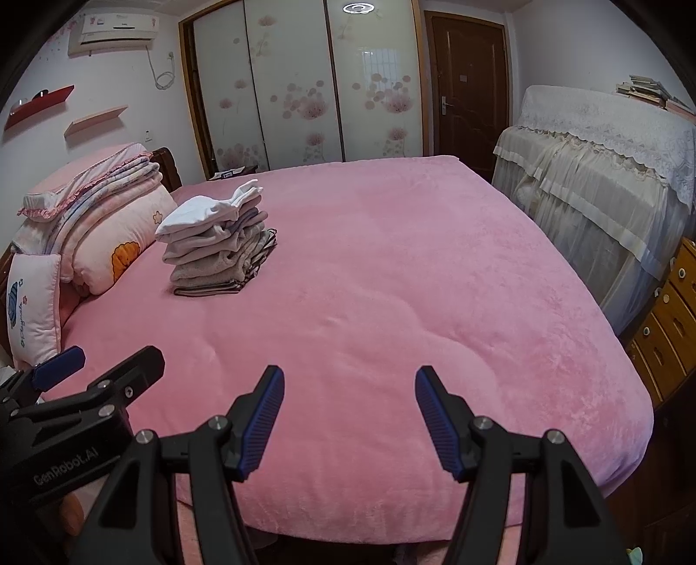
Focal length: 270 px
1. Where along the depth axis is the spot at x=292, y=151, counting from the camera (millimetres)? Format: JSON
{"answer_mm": 2107}
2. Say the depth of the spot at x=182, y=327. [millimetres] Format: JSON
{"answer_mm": 509}
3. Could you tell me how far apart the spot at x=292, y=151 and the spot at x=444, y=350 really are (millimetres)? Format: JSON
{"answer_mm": 2323}
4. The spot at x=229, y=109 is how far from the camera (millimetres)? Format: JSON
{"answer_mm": 1818}
